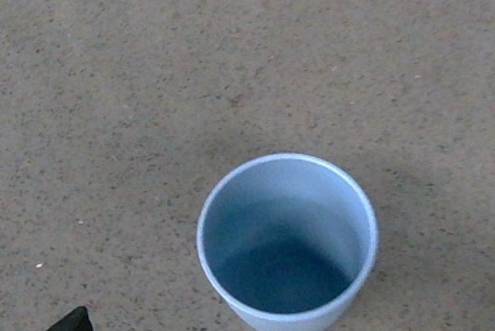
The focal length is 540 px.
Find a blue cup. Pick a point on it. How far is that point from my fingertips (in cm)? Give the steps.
Where the fingertips would meet: pixel (307, 328), depth ~ 10.2 cm
Blue cup: pixel (286, 226), depth ~ 30.4 cm
Ahead = object depth - fingertip depth = 30.4 - 10.2 = 20.2 cm
Right of the fingertips ~ 0.6 cm
Down from the fingertips ~ -1.4 cm
Distance = sqrt(ahead**2 + right**2 + down**2) = sqrt(20.2**2 + 0.6**2 + (-1.4)**2) = 20.3 cm
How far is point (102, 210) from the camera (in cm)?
36.4
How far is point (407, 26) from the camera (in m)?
0.424
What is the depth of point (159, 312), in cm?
32.8
